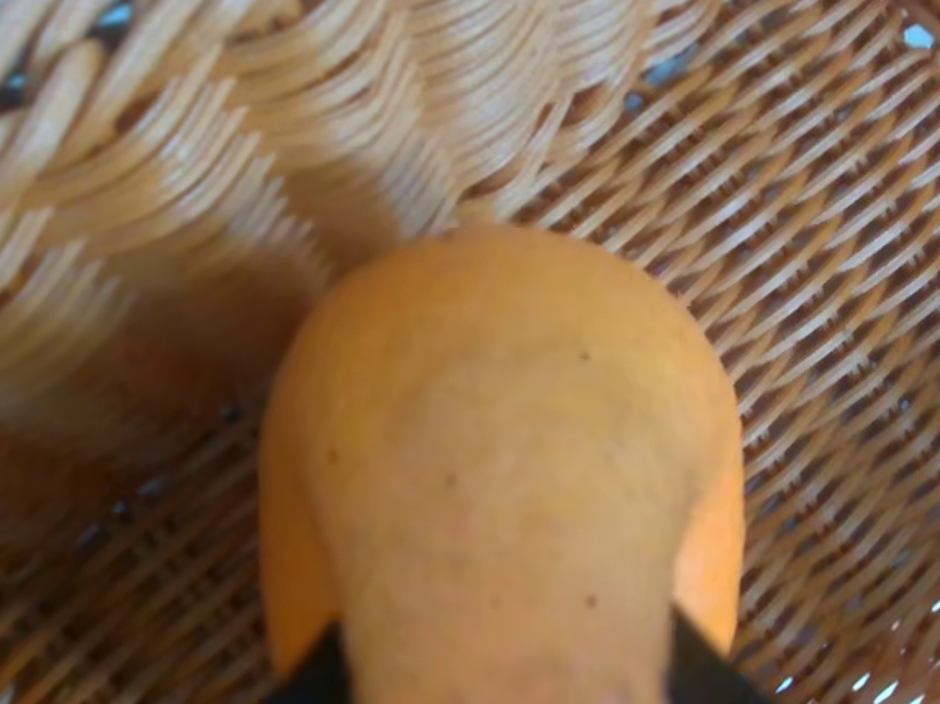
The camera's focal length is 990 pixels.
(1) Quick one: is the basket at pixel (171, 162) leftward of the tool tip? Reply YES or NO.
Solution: YES
